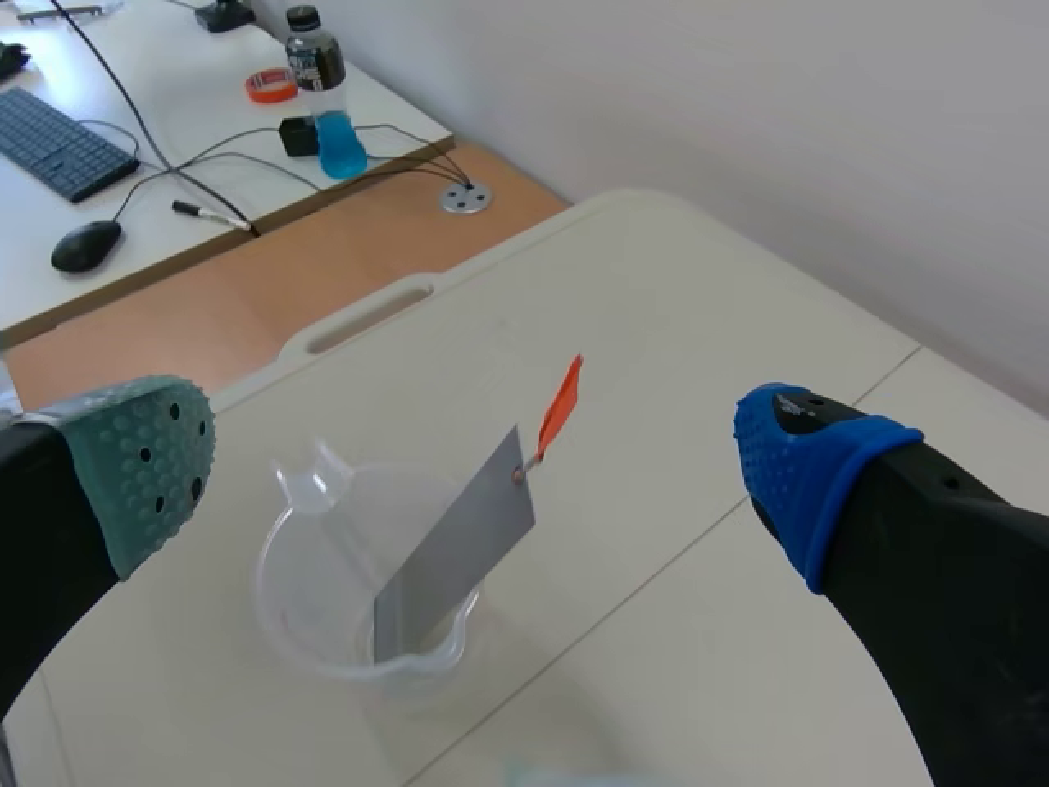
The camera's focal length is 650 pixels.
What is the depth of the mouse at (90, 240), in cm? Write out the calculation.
True size ~ 9.0 cm
Opposite edges: (63, 269), (110, 221)
Apparent size = sqrt((110 - 63)**2 + (269 - 221)**2) = 67 px
Depth = focal length * true size / apparent size = 650 * 9.0 / 67 = 87.3 cm
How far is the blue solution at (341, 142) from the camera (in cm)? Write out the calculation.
True size ~ 6.2 cm
Opposite edges: (319, 154), (357, 135)
Apparent size = sqrt((357 - 319)**2 + (154 - 135)**2) = 42 px
Depth = focal length * true size / apparent size = 650 * 6.2 / 42 = 96.0 cm
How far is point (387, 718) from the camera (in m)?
0.301
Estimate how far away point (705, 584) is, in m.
0.339
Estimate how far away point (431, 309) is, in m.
0.469
